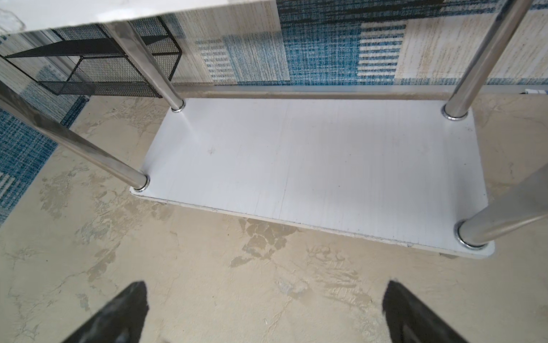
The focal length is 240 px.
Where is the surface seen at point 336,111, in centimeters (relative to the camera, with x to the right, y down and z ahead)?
(9.7, -8.9, 38.4)

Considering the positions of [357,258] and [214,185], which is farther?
[214,185]

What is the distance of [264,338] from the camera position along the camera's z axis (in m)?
0.33

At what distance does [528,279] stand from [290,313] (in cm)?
28.4

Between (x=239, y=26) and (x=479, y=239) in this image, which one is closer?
(x=479, y=239)

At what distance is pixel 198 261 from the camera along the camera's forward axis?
397 millimetres

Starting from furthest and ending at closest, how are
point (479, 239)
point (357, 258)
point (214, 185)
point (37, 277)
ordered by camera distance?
point (37, 277)
point (214, 185)
point (357, 258)
point (479, 239)

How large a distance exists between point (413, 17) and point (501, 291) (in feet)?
1.22

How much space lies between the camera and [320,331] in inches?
12.68

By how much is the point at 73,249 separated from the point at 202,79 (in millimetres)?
434

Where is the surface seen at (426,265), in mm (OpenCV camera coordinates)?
(197, 113, 329)

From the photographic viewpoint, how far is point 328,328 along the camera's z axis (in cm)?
32.2

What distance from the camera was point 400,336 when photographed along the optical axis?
0.291 feet

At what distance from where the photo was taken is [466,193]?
293 mm

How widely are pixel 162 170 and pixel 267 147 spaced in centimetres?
18.4

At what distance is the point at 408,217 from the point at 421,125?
12.9cm

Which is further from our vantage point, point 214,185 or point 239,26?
point 239,26

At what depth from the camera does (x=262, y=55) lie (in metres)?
0.50

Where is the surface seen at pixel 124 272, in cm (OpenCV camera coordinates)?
(-25.6, 16.0, 41.6)

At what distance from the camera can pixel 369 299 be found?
32.6 centimetres

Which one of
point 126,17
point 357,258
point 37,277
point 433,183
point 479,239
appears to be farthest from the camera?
point 37,277

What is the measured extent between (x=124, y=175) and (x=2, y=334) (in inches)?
13.89

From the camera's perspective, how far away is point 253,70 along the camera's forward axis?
54.2 cm
